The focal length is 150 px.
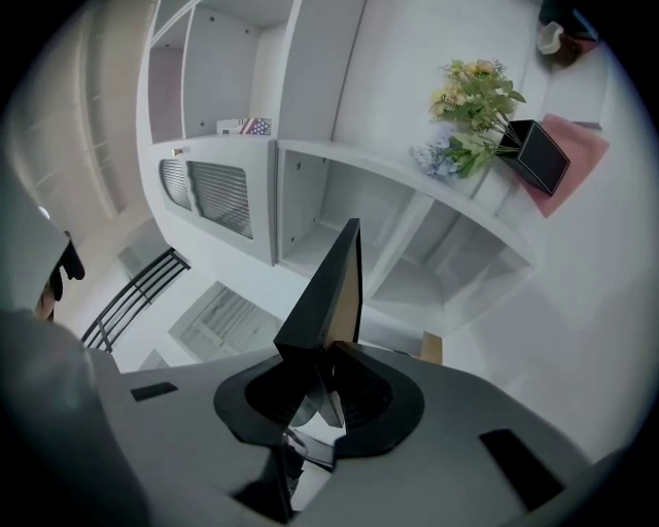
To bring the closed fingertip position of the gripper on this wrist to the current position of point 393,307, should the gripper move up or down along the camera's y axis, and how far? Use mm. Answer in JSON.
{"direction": "down", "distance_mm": 53}

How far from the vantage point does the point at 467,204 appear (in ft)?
0.585

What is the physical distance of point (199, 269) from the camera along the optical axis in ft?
5.600

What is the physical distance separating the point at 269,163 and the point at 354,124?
286mm

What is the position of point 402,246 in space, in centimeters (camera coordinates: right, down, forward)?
(12.5, -3.2, 25.2)

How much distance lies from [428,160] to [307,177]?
0.890 ft

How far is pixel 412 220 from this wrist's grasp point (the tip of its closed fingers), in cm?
21.6

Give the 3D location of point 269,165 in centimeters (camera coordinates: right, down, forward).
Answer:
(-10.5, -17.5, 23.5)

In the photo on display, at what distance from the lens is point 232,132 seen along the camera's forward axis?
0.911 ft

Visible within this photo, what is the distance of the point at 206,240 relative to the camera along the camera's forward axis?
111.2 cm

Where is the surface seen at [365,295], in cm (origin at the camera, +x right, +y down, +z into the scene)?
(8.8, 7.7, 37.3)

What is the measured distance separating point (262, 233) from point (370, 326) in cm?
83.7

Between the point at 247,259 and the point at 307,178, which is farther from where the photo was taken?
the point at 247,259

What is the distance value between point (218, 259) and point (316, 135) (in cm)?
138.6

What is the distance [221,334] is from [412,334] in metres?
2.970

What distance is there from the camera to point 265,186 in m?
0.263

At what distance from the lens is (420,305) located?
386 millimetres

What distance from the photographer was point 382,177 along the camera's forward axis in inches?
15.46

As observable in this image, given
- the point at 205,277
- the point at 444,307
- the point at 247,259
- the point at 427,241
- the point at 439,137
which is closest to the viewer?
the point at 439,137

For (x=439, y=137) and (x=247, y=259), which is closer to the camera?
(x=439, y=137)

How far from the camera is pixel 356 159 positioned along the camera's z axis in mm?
196

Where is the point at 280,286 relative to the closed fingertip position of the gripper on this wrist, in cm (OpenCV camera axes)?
(-33.5, 10.1, 95.4)

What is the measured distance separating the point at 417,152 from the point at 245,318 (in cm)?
348.7

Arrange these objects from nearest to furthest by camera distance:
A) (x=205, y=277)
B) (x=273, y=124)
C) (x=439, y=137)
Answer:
(x=273, y=124) → (x=439, y=137) → (x=205, y=277)

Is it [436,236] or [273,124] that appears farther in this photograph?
[436,236]

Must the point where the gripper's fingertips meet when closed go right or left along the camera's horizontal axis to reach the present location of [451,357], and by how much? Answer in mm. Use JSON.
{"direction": "right", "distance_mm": 301}

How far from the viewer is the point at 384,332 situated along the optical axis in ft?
2.944
